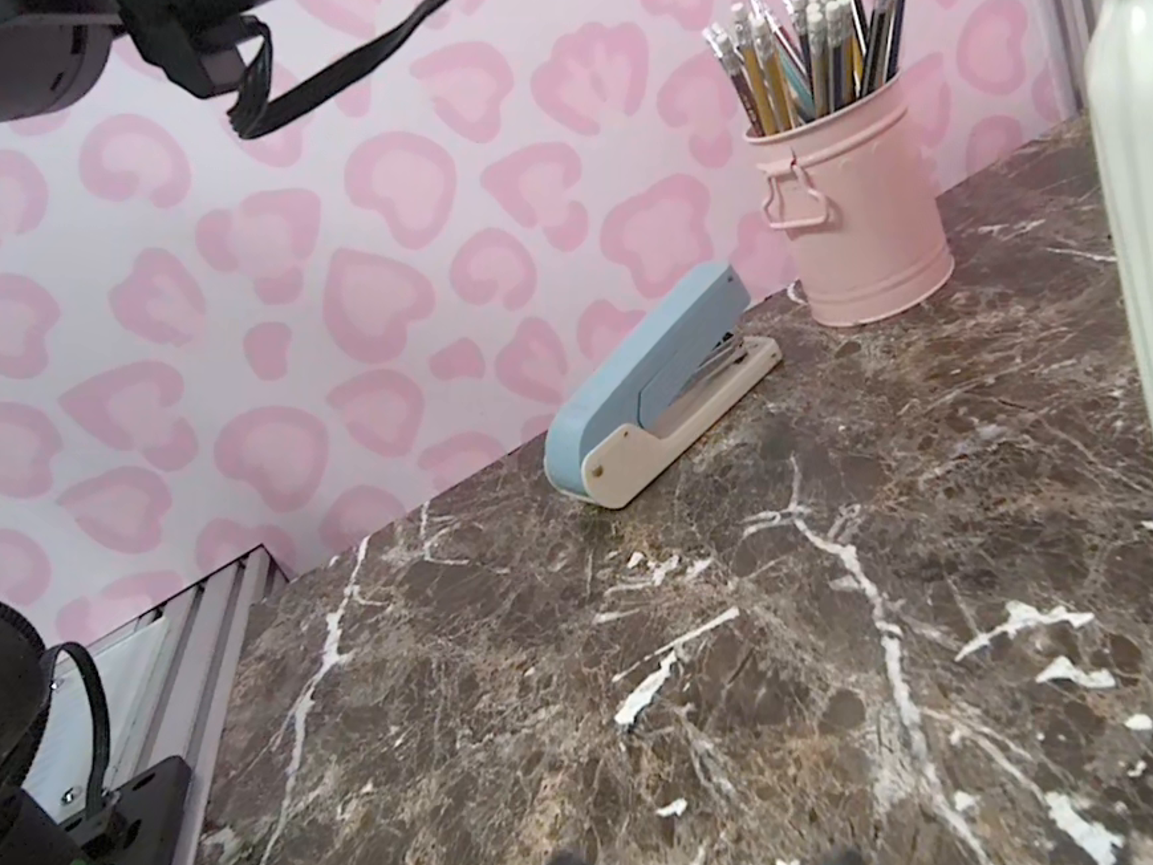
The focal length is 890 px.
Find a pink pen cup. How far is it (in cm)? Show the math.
Position in the image: (852, 189)
Endpoints: (820, 120), (897, 312)
Apparent span = sqrt((897 - 820)**2 + (312 - 120)**2) = 207 px
Real span ~ 11.1 cm
Distance from the camera = focal length * real span / apparent span = 890 * 11.1 / 207 = 47.7 cm
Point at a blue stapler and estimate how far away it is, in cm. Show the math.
Position in the image: (683, 366)
Endpoints: (562, 489), (750, 300)
Apparent span = sqrt((750 - 562)**2 + (489 - 300)**2) = 267 px
Real span ~ 14.7 cm
Distance from the camera = focal length * real span / apparent span = 890 * 14.7 / 267 = 49.0 cm
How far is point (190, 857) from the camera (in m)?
0.367
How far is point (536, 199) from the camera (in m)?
0.631
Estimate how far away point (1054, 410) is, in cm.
37.6
